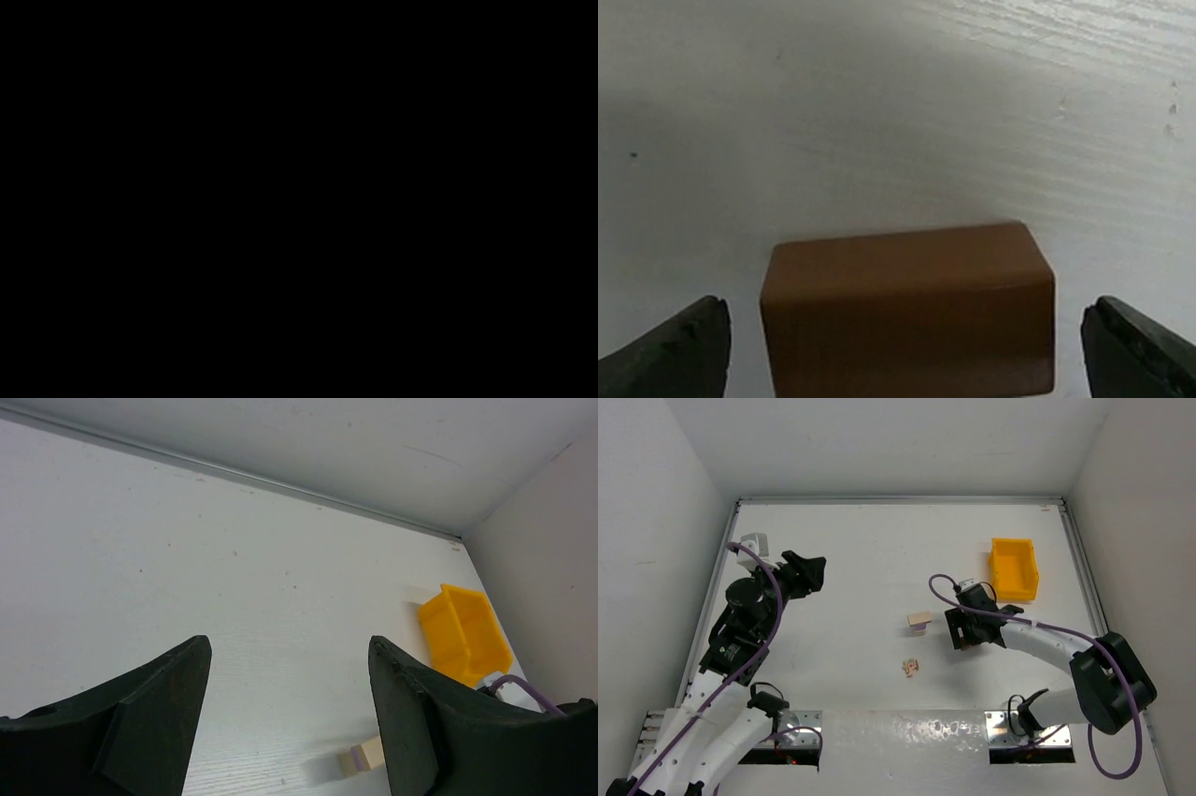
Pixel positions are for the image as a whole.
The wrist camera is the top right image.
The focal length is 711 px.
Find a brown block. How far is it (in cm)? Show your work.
Position in the image: (907, 318)
Endpoints: (764, 332), (1055, 306)
Span in the image = sqrt((1055 - 764)^2 + (332 - 306)^2) = 292 px
True span ≈ 5.8 cm
Depth = focal length * true span / span in the image = 711 * 5.8 / 292 = 14.1 cm
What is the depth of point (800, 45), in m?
0.15
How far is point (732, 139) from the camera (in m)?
0.16
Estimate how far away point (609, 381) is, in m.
0.10
